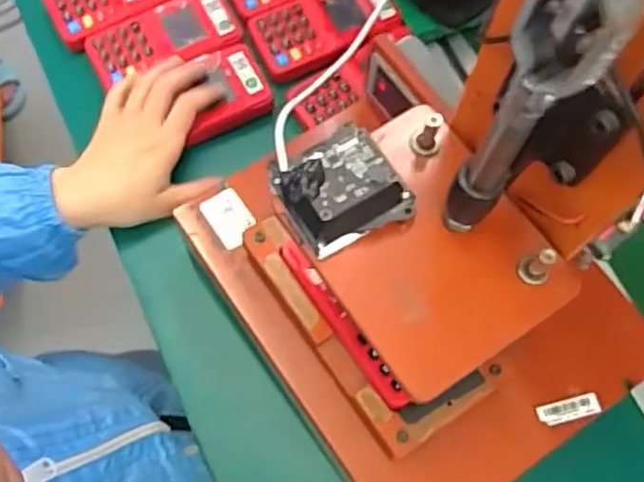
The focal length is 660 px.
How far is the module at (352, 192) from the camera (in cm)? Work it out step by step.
Opposite edges: (292, 225), (390, 164)
Actual span ≈ 5.9 cm
Span in pixels = √((390 - 292)² + (225 - 164)²) = 115 px
Depth = focal length · actual span / span in pixels = 660 · 5.9 / 115 = 33.9 cm
